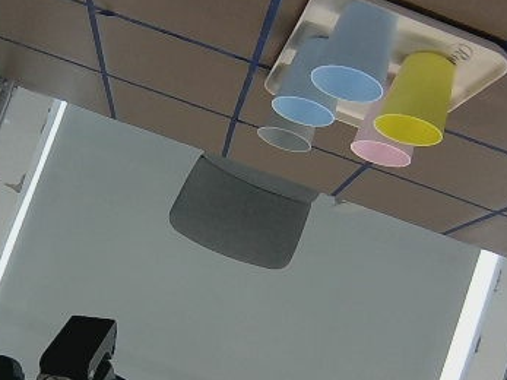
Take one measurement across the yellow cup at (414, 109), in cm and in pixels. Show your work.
Actual size ≈ 10.1 cm
Edges: (403, 143), (433, 53)
Apparent size = √((433 - 403)² + (143 - 53)²) = 95 px
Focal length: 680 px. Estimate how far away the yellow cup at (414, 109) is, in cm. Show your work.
Depth = focal length × actual size / apparent size = 680 × 10.1 / 95 = 72.3 cm
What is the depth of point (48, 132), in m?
2.546
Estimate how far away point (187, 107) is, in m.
1.176
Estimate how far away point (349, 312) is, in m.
2.485
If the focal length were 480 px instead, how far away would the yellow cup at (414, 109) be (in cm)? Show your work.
Depth = focal length × actual size / apparent size = 480 × 10.1 / 95 = 51.0 cm
